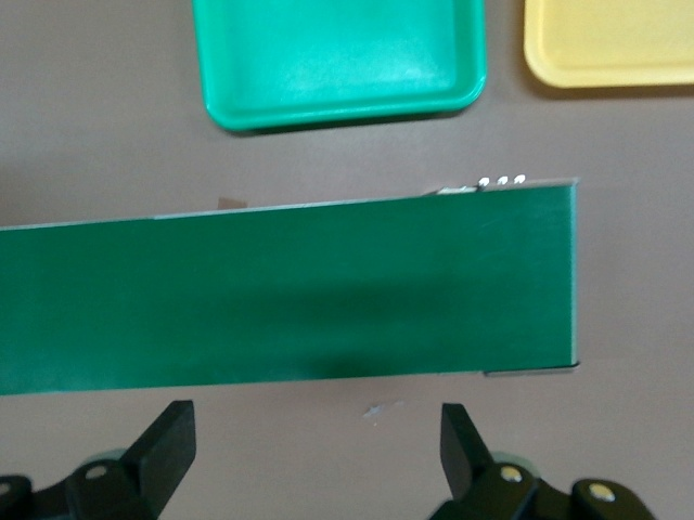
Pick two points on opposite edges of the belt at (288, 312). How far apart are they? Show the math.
Physical span ≈ 14.6 cm
Edges: (283, 208), (292, 380)
Span in pixels = √((292 − 283)² + (380 − 208)²) = 172 px
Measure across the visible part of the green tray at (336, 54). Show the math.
Physical span ≈ 25.3 cm
Edges: (200, 65), (486, 65)
Span in pixels = 486 − 200 = 286 px
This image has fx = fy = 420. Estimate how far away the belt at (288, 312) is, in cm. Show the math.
Depth = focal length × physical span / span in pixels = 420 × 14.6 / 172 = 35.7 cm
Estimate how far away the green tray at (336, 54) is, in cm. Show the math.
Depth = focal length × physical span / span in pixels = 420 × 25.3 / 286 = 37.2 cm
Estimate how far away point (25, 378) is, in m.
0.373
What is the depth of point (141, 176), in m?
0.414
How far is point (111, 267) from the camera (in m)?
0.355
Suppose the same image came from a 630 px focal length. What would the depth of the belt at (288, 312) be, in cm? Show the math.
Depth = focal length × physical span / span in pixels = 630 × 14.6 / 172 = 53.5 cm
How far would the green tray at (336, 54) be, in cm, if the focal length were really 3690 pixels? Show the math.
Depth = focal length × physical span / span in pixels = 3690 × 25.3 / 286 = 326.4 cm
